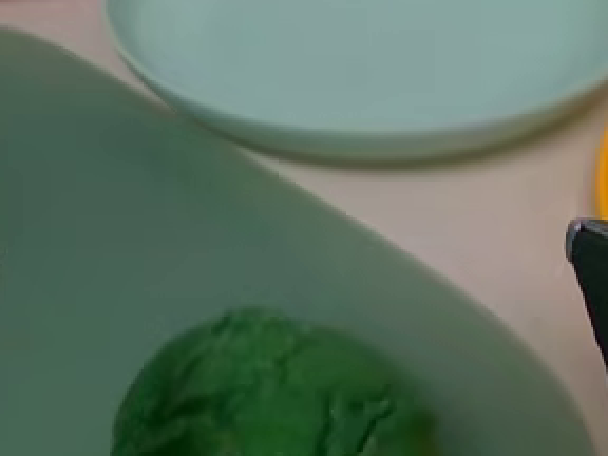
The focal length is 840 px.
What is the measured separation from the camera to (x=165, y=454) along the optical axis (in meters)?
0.132

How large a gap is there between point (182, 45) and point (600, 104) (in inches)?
5.52

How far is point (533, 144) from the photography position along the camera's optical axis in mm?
257

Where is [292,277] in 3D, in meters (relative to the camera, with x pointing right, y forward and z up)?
(-0.003, 0.219, -0.013)

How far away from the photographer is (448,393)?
0.630ft

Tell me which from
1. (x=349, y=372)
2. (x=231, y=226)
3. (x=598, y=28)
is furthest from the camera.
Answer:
(x=598, y=28)

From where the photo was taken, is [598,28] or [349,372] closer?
[349,372]

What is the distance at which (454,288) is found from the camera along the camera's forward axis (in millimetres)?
215

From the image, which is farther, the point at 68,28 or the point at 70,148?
the point at 68,28

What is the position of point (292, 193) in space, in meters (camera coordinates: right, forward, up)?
(-0.004, 0.244, 0.010)

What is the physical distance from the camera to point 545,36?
28.9 centimetres

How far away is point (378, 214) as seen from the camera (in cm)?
23.8

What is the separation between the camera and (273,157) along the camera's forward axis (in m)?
0.257

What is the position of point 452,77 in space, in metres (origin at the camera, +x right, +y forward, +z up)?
(0.048, 0.277, 0.049)

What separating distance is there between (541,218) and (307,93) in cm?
8.5

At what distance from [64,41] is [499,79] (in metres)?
0.159

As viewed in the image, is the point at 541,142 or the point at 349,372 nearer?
the point at 349,372

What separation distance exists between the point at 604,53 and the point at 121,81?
6.20 inches

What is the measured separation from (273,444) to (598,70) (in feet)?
0.557

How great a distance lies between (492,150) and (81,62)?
0.147 meters

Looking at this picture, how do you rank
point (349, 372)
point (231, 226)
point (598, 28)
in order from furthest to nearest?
point (598, 28)
point (231, 226)
point (349, 372)

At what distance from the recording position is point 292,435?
0.433 ft

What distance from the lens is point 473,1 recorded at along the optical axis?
1.025ft
